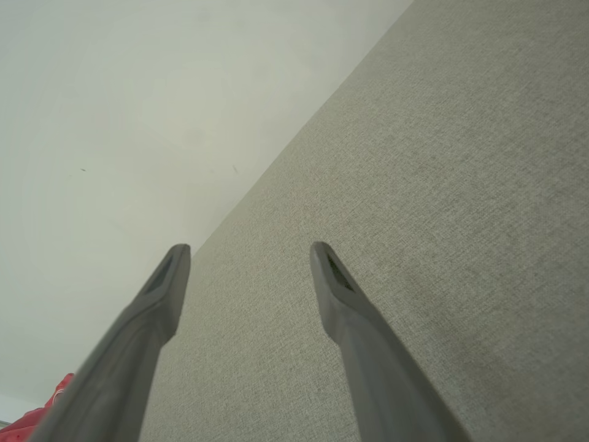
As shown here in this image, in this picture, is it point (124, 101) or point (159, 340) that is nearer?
point (159, 340)

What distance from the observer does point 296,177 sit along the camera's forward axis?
0.349m

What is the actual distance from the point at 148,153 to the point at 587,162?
0.622 metres

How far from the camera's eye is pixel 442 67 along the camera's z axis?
26.3 centimetres

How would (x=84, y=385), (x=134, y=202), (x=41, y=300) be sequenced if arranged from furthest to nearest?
(x=41, y=300) → (x=134, y=202) → (x=84, y=385)

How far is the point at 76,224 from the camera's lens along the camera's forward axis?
0.637 metres

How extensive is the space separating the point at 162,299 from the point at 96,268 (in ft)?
2.558

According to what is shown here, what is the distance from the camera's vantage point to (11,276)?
674mm

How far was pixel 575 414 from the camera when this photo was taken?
115 mm

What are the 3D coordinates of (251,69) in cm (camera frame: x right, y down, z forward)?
(-7.7, -26.8, 54.9)

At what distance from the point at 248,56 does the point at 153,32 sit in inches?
6.36

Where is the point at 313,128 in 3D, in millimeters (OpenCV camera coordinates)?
(22, -117, 398)

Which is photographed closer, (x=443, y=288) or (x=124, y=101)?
(x=443, y=288)

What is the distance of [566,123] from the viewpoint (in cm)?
16.9

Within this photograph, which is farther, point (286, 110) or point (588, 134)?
point (286, 110)

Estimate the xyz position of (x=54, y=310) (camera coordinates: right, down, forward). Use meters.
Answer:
(-0.669, 0.249, 0.747)

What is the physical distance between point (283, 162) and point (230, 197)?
0.935ft

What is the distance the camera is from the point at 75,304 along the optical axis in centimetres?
74.8

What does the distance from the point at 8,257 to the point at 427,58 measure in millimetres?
923

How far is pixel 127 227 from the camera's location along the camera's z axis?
0.659 meters

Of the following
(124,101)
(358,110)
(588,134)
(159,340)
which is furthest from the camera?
(124,101)

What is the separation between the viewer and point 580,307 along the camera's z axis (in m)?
0.130

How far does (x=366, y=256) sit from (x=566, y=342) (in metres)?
0.109
